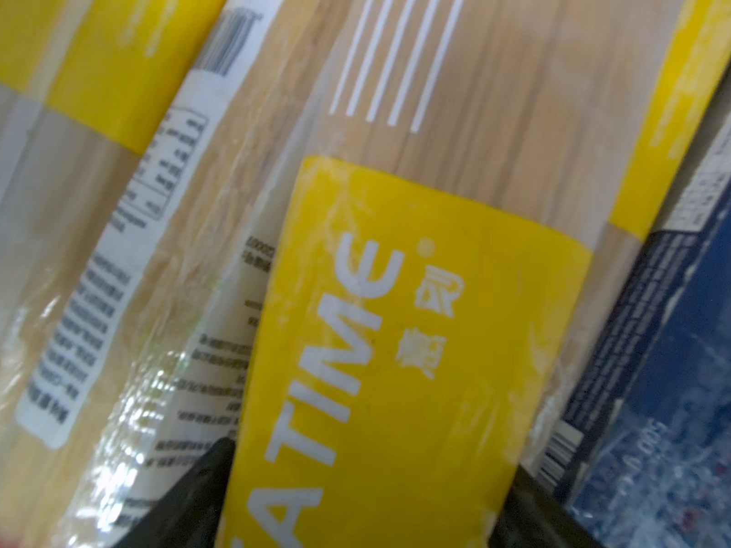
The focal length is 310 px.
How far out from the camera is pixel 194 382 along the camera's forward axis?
8.4 centimetres

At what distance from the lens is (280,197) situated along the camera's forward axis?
0.09 m

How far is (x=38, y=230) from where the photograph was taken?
0.292 feet

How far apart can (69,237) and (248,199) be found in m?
0.06

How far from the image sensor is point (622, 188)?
9.9cm

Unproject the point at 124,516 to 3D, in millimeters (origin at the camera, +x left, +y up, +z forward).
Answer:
(66, -62, 82)

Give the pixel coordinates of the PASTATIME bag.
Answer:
[412,332]

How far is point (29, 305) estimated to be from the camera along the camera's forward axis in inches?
3.47

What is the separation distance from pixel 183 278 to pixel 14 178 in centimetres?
6.3

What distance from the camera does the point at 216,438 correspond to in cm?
8.8

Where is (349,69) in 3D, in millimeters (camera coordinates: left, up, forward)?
(4, 46, 74)

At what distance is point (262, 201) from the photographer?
0.09 metres

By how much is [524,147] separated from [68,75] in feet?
0.43

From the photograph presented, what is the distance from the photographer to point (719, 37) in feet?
0.33
